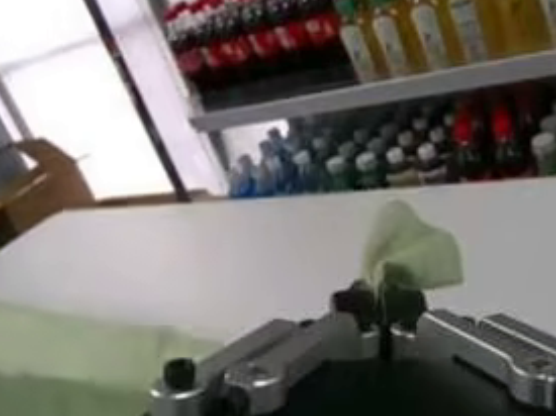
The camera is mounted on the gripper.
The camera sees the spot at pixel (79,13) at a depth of 8.7 ft.
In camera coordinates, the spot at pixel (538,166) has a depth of 3.5 ft.
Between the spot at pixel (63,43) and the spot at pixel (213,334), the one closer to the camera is the spot at pixel (213,334).
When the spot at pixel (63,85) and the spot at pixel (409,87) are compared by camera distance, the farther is the spot at pixel (63,85).
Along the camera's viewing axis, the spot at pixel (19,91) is 10.3 ft out.
